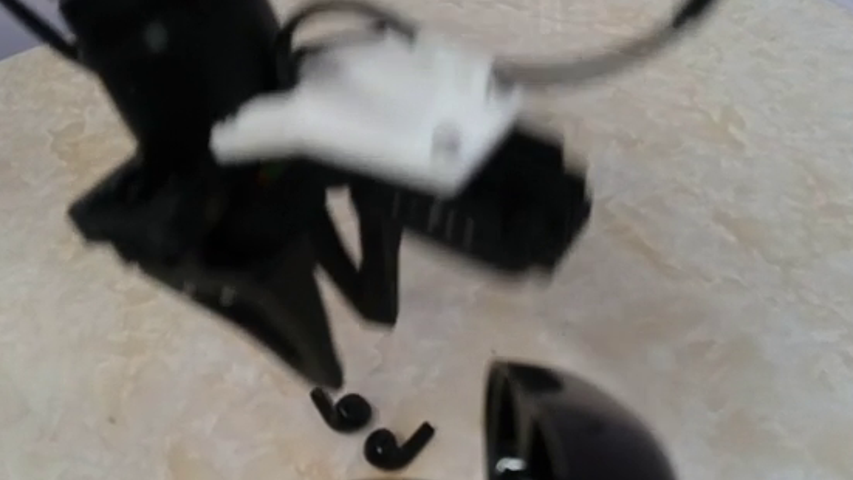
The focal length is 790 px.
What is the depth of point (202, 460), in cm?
32.7
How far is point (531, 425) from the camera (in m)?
0.092
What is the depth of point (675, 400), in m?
0.319
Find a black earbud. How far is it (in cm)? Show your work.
Location: (381, 451)
Edges: (364, 453), (427, 444)
Apparent span = √((427 − 364)² + (453 − 444)²) = 64 px
Actual span ≈ 2.6 cm
Depth = focal length × actual span / apparent span = 790 × 2.6 / 64 = 32.1 cm
